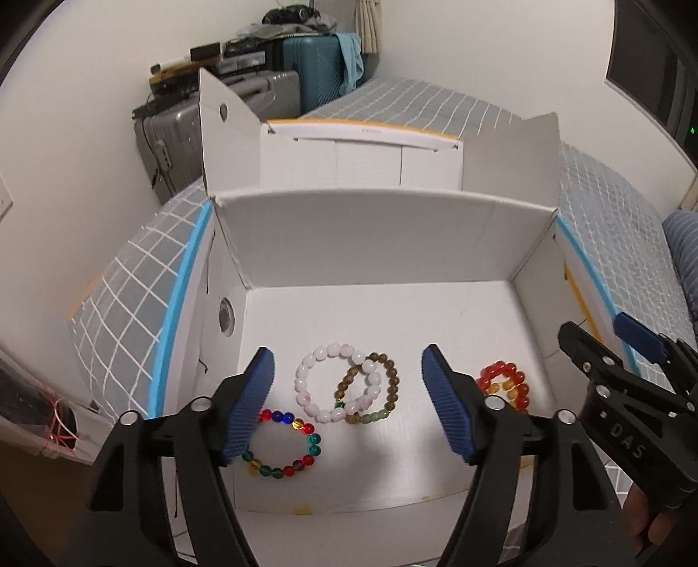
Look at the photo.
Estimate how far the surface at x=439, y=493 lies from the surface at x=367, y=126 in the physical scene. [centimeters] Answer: 47.7 centimetres.
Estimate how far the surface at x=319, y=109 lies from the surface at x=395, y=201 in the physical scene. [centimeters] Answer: 66.2 centimetres.
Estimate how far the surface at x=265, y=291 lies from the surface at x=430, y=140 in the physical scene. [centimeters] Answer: 35.6 centimetres.
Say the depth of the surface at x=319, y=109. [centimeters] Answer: 66.8 centimetres.
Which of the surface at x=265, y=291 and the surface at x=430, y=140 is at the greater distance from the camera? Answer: The surface at x=430, y=140.
